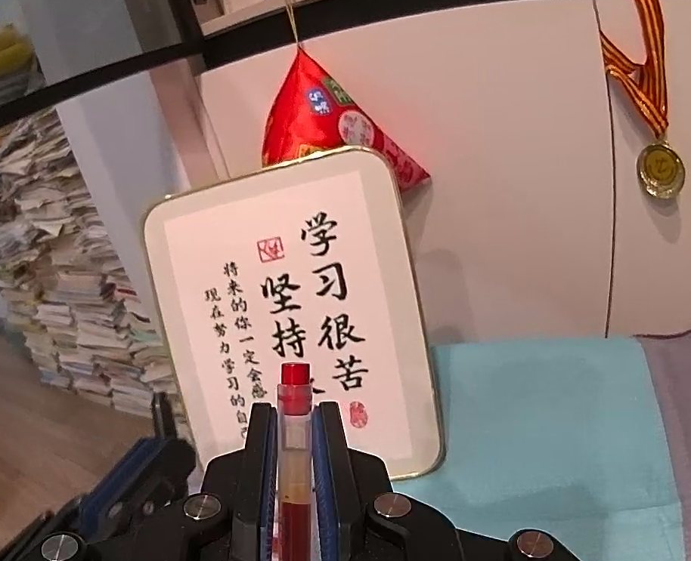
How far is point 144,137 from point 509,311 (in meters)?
0.555

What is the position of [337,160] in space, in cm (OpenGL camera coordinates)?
(-0.4, 8.1, -30.8)

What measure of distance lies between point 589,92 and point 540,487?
39.7 centimetres

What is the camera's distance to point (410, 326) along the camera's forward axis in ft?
1.024

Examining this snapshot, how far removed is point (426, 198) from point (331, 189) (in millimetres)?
283

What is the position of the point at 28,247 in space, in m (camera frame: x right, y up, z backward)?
(-0.828, 0.095, -1.019)

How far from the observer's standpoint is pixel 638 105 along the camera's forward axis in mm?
396

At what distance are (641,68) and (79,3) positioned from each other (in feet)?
2.266

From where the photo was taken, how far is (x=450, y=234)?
1.910 feet

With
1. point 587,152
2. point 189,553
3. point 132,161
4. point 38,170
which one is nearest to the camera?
point 189,553

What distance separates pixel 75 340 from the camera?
3.860ft

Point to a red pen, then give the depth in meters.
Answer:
(295,550), 0.107 meters

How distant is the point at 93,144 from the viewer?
62.0cm

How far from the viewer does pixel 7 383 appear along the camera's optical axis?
1542 mm

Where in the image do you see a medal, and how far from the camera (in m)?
[660,169], 0.426 m

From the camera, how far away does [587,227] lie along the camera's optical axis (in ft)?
1.678

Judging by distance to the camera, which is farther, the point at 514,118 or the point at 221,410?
the point at 514,118

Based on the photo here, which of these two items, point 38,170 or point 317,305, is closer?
point 317,305

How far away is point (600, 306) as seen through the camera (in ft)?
1.827
